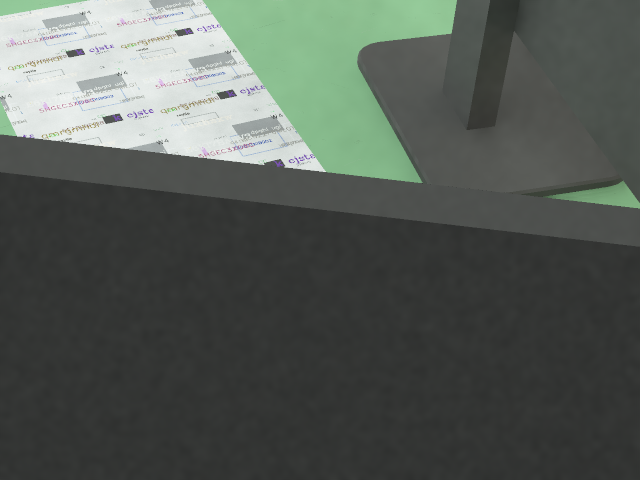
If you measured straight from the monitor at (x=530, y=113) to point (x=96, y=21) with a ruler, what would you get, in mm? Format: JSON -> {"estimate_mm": 388}
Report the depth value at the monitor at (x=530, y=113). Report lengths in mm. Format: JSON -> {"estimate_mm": 1095}
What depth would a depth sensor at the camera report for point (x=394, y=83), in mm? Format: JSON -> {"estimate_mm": 1113}
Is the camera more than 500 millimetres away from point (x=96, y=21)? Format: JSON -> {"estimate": true}
